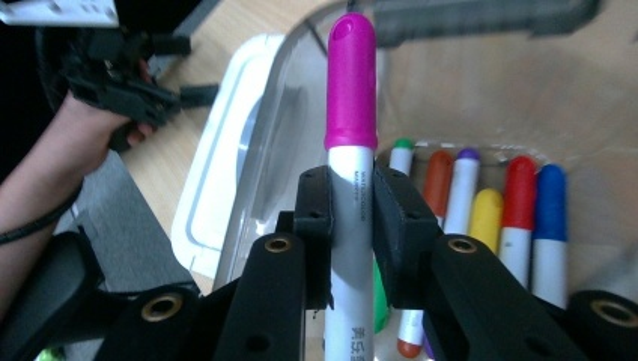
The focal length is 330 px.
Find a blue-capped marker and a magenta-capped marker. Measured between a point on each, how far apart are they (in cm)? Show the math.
Blue-capped marker: at (549, 217), depth ~ 19.0 cm
Magenta-capped marker: at (351, 131), depth ~ 10.2 cm
Difference in the image plane ~ 13.1 cm
Depth difference = 19.0 - 10.2 = 8.8 cm
Total distance = sqrt(difference in the image plane**2 + depth difference**2) = sqrt(13.1**2 + 8.8**2) = 15.8 cm
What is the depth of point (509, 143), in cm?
22.8
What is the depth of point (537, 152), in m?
0.219
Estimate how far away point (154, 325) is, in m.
0.054
